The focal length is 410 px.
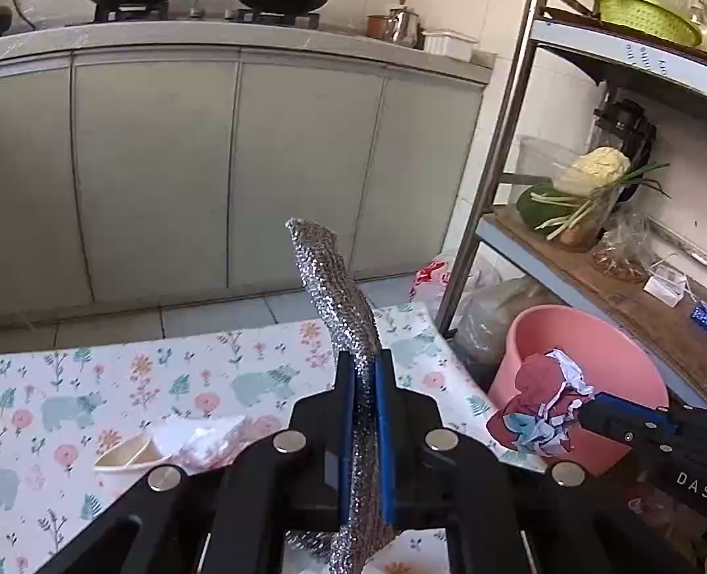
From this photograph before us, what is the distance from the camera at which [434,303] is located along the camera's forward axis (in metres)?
1.094

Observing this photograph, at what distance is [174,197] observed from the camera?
90.9 cm

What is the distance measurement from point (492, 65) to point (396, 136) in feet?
1.352

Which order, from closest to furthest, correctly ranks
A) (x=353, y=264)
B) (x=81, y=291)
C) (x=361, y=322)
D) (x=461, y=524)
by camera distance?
1. (x=461, y=524)
2. (x=361, y=322)
3. (x=81, y=291)
4. (x=353, y=264)

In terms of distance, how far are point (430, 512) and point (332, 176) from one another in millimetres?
1078

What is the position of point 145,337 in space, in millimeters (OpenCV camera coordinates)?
(-567, 144, 1001)

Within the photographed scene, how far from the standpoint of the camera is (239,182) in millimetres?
972

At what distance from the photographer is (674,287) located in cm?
52.1

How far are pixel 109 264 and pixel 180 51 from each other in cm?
55.9

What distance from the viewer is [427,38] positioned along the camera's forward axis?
3.688 ft

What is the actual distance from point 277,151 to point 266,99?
0.457 feet

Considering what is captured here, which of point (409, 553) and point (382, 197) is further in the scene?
point (382, 197)

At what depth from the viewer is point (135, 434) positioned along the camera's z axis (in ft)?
0.928

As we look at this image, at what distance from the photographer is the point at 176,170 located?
875 millimetres

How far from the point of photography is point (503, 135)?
66.2 centimetres

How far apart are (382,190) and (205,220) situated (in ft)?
1.723

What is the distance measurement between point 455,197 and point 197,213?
33.42 inches

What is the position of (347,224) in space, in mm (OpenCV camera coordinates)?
(-19, -186, 1208)

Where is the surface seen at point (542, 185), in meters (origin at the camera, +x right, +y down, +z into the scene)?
(0.329, -0.173, 0.637)

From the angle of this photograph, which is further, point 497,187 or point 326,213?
point 326,213

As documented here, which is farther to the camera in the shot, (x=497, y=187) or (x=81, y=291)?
(x=81, y=291)

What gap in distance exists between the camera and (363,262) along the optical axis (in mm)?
1328

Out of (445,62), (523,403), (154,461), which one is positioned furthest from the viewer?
(445,62)
